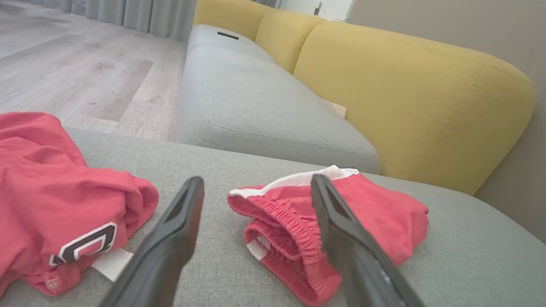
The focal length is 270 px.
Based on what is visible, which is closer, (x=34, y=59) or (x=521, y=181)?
(x=521, y=181)

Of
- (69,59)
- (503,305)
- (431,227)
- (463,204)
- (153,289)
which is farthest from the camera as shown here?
(69,59)

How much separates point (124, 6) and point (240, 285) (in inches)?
148.82

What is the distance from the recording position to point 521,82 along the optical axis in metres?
0.724

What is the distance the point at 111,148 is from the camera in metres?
0.346

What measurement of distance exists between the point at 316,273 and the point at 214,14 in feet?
9.320

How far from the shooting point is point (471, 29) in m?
1.027

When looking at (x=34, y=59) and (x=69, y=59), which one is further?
(x=69, y=59)

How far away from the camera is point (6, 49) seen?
1.451 m

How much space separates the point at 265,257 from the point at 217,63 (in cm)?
97.6

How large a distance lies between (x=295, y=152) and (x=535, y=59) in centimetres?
77.5

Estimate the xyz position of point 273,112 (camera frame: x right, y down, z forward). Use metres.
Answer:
(0.000, -0.109, 0.737)

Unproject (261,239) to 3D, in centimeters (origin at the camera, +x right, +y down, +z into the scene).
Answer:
(-1.0, 8.1, 25.3)

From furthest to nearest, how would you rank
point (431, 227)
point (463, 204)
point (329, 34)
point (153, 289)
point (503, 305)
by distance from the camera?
point (329, 34), point (463, 204), point (431, 227), point (503, 305), point (153, 289)

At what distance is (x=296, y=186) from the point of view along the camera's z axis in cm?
29.6

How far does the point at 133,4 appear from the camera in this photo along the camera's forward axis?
3.062 metres

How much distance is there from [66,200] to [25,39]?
7.529ft

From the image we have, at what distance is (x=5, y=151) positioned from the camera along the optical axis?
0.690ft

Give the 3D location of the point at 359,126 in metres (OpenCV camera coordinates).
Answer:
(0.312, -0.096, 1.004)

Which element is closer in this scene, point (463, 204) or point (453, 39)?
point (463, 204)

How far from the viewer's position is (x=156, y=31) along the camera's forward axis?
10.740 ft

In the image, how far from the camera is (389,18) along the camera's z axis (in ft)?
4.798

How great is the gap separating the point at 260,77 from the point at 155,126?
542 millimetres
